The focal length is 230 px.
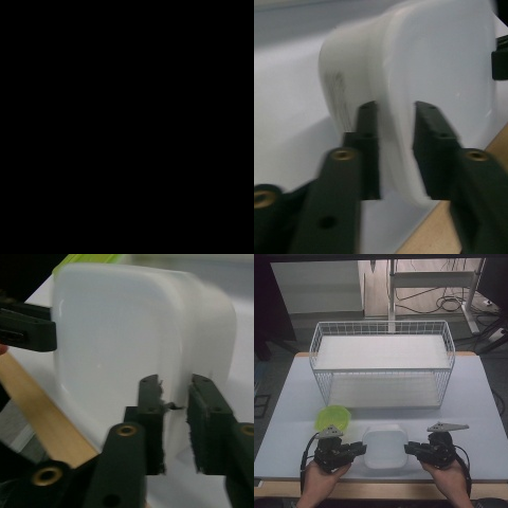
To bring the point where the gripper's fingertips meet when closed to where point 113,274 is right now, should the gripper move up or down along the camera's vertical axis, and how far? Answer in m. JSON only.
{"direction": "up", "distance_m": 0.066}

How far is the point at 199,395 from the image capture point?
0.278 ft

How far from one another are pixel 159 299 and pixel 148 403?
0.049m

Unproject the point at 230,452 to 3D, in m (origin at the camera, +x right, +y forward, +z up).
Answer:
(0.031, 0.066, -0.022)

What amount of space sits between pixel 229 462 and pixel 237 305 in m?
0.196

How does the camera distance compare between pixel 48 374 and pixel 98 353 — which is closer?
pixel 98 353

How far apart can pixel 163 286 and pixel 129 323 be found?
3.1cm

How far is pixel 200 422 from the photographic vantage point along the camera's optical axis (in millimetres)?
76

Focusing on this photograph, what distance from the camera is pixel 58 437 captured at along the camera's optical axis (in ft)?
0.827

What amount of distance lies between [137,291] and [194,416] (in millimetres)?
66

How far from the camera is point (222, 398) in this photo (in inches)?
3.10

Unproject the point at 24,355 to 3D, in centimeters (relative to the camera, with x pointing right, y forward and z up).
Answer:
(-14.7, 35.5, 3.8)

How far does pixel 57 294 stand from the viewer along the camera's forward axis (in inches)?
7.22

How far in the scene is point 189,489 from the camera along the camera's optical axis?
15.9 centimetres

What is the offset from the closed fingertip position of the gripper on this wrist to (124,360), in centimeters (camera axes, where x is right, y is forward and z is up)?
(-2.3, 3.0, 2.1)

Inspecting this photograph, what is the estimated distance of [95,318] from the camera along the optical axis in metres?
0.155

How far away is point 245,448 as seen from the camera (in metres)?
0.057

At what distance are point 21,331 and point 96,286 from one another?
6.6cm

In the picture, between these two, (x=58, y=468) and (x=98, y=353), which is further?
(x=98, y=353)

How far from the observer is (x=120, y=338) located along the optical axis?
137 mm

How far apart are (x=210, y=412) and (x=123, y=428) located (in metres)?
0.028

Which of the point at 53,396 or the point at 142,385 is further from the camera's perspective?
the point at 53,396

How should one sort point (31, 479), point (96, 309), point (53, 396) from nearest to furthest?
point (31, 479), point (96, 309), point (53, 396)

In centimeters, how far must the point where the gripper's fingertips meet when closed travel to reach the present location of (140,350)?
3.1

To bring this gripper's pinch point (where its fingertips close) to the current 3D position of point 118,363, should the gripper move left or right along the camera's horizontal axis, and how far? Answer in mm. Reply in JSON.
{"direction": "left", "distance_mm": 27}

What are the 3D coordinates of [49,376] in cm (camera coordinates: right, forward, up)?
(-9.6, 30.2, 0.6)

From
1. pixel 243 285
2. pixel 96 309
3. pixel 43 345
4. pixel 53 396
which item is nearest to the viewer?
pixel 96 309
